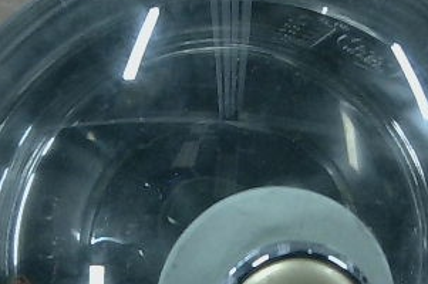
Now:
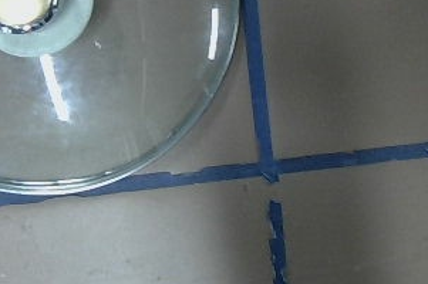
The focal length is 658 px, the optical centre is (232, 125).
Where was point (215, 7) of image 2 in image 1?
out of view
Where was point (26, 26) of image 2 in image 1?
out of view
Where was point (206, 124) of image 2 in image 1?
out of view
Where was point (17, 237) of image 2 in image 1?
out of view
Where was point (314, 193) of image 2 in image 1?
out of view
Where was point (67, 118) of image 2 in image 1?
out of view
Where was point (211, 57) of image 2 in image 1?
out of view
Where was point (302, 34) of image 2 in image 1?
out of view
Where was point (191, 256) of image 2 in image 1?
out of view
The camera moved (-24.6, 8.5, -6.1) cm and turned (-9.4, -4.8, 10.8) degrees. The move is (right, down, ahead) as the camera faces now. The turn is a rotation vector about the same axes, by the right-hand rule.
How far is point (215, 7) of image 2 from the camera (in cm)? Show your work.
Match in image 1: out of view, so can't triangulate
Depth by eye ≈ 40.5 cm
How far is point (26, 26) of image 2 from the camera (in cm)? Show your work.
Match in image 1: out of view, so can't triangulate
Depth by eye ≈ 34.3 cm
